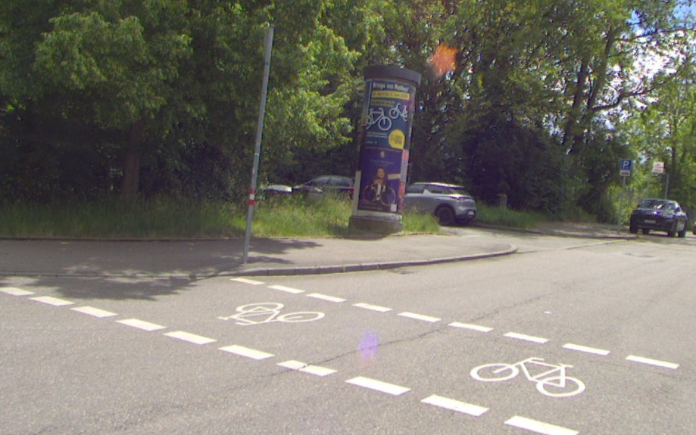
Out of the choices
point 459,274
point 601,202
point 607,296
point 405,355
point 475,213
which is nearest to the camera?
point 405,355

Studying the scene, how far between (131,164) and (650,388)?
13.8 m

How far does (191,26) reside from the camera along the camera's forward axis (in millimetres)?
13609

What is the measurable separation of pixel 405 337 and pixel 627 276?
9.09 metres

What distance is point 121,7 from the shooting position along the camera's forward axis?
11.9m

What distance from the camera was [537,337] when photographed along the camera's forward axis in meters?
8.74

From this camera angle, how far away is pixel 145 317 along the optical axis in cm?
809

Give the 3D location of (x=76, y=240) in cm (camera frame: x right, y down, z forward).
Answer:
(-474, 38, 1322)

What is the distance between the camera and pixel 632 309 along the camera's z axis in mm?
11276

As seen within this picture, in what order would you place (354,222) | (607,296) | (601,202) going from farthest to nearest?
(601,202)
(354,222)
(607,296)

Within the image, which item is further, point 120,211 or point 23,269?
point 120,211

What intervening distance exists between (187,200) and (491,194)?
20.8 m

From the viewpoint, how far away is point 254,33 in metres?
13.3

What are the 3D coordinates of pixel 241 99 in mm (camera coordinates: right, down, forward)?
(-1896, -2041, 13500)

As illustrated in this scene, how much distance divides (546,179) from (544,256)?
55.3 feet

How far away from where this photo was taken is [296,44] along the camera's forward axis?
1424cm

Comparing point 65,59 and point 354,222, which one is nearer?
point 65,59

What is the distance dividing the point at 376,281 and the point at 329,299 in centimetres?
202

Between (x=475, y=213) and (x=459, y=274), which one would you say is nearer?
(x=459, y=274)

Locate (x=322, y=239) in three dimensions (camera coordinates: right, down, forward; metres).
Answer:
(-0.56, 0.46, 16.55)

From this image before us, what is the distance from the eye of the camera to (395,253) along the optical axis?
51.4ft

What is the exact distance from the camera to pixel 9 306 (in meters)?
8.13

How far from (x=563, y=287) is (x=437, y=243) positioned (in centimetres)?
594
